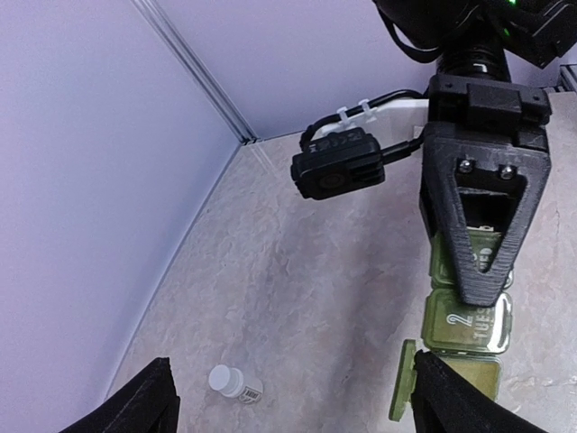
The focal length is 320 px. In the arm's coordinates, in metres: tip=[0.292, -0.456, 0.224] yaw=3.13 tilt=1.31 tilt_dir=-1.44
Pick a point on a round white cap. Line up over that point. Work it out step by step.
Round white cap: pixel (219, 379)
Where the gripper would land: (409, 430)
Error right in the image ≈ -0.167 m
Error up in the image ≈ 0.065 m
Image right, in the arm's axes = (cos(yaw), sin(yaw)) = (cos(3.13), sin(3.13)) = (-1.000, 0.012)
Image up, in the arm's axes = (-sin(yaw), cos(yaw)) = (-0.012, -1.000)
Move = error right × image right + error up × image up = -0.167 × (-1.000, 0.012) + 0.065 × (-0.012, -1.000) = (0.166, -0.067) m
New position = tip + move = (0.292, -0.456) + (0.166, -0.067) = (0.458, -0.523) m
Distance to move = √(0.166² + (-0.067)²) = 0.179 m
Lined up already (within 0.02 m)? 0.179 ≥ 0.02, so no
